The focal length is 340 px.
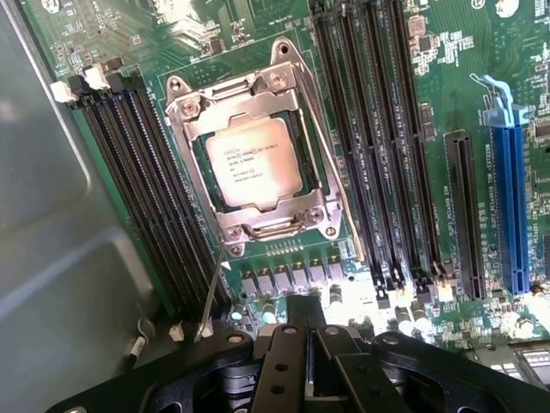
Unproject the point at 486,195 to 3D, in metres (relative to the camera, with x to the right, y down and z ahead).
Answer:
(0.105, -0.007, 0.166)

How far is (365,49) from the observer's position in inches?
5.79

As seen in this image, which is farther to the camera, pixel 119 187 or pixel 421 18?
pixel 119 187

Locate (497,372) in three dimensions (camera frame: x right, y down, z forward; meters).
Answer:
(0.056, 0.040, 0.083)

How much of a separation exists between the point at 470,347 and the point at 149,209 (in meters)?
0.206

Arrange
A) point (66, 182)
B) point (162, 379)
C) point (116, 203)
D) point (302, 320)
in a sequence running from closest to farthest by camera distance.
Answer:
point (162, 379)
point (302, 320)
point (66, 182)
point (116, 203)

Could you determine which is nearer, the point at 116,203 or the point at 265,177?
the point at 265,177

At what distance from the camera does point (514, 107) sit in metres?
0.140

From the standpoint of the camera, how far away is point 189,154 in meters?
0.179

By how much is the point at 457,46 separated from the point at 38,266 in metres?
0.207

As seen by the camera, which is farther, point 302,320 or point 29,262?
point 29,262

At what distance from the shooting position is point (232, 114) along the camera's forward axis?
0.527ft

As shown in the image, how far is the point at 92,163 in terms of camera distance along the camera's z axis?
7.36 inches

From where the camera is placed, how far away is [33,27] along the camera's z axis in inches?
6.56

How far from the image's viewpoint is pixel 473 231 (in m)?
0.166

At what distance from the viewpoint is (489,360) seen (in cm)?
19.2

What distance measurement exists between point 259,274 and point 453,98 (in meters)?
0.133

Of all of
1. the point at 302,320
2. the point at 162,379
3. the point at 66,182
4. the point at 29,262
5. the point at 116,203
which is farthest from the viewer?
the point at 116,203

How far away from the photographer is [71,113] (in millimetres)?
179

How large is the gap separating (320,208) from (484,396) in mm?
110

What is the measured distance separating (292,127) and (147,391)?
12.4cm

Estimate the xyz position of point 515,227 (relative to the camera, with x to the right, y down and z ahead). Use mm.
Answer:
(115, 8, 160)
